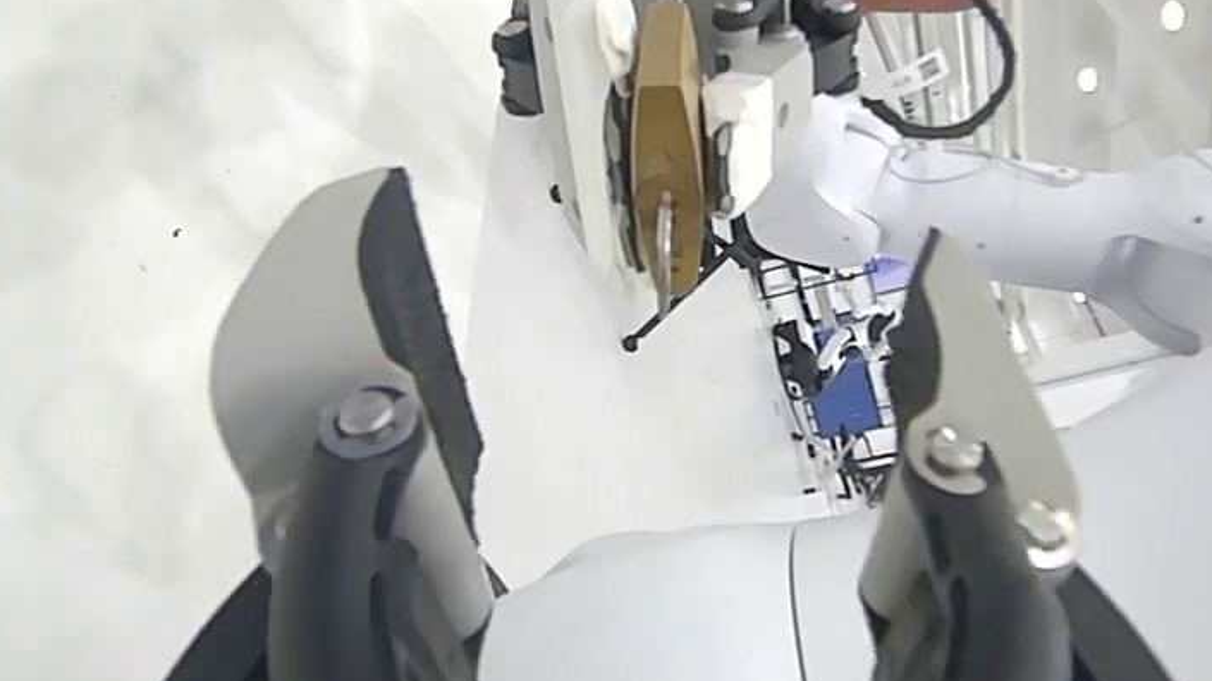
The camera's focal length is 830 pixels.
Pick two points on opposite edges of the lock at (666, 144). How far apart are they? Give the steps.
True size ≈ 5.4 cm
Edge pixels: (661, 0), (672, 296)
Apparent size = sqrt((672 - 661)^2 + (296 - 0)^2) = 296 px
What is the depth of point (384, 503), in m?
0.082
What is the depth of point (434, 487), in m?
0.090
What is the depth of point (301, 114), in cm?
35.2
